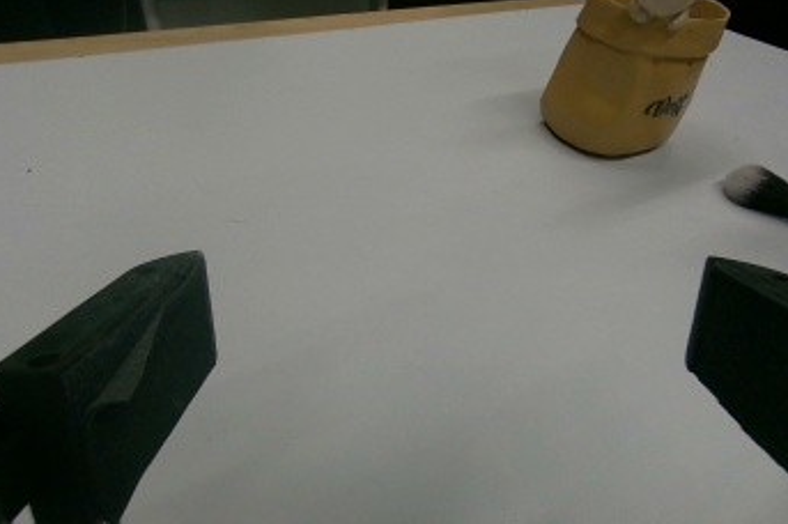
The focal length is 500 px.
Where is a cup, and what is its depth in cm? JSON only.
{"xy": [630, 76], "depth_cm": 25.6}
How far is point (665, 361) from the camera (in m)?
0.18
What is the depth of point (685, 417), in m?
0.16
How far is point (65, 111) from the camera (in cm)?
27.2
